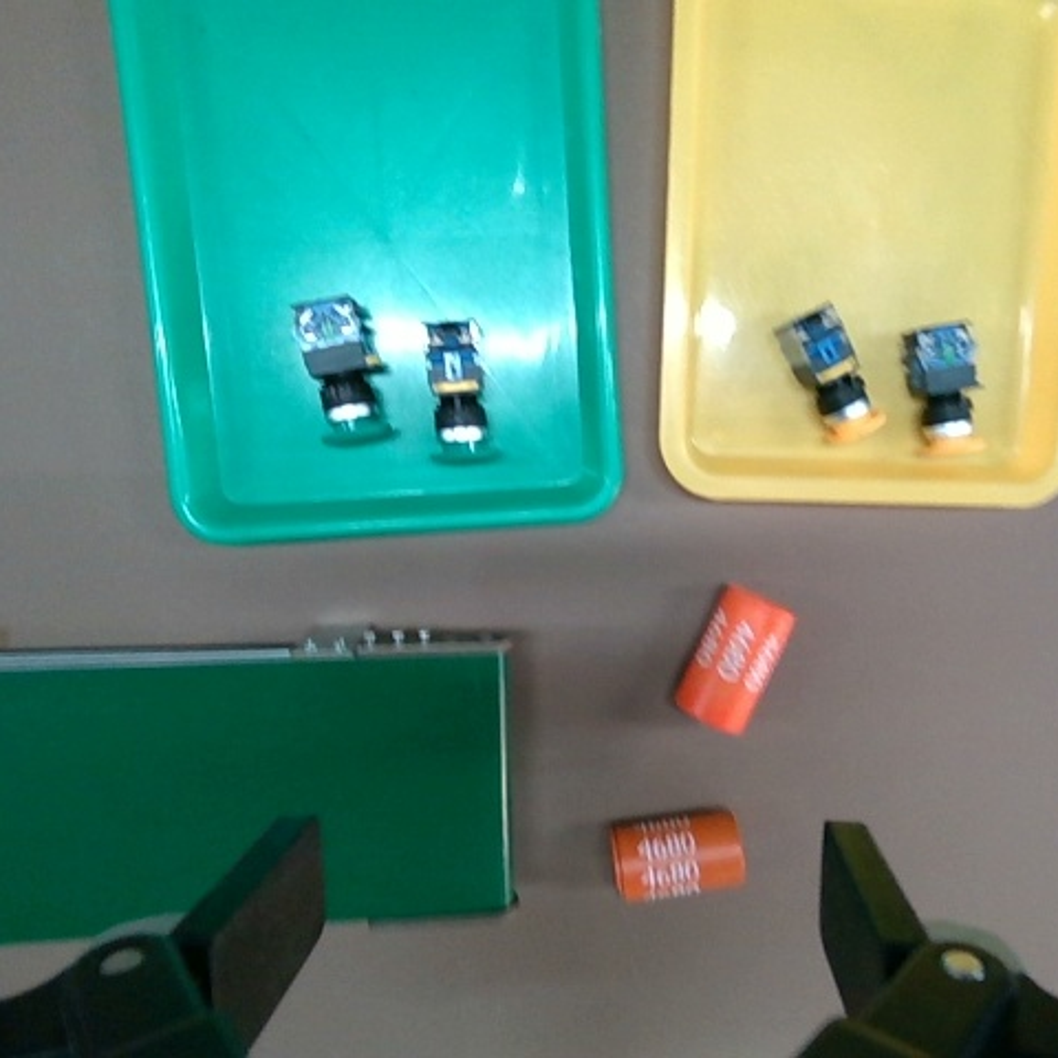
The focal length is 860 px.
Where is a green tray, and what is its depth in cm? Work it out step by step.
Location: (397, 155)
Edges: (146, 273), (606, 250)
Size in pixels = sqrt((606 - 146)^2 + (273 - 250)^2) = 461 px
Real size ≈ 24.9 cm
Depth = focal length * real size / size in pixels = 860 * 24.9 / 461 = 46.5 cm
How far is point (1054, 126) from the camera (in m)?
0.520
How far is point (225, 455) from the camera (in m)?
0.493
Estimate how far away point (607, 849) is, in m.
0.554
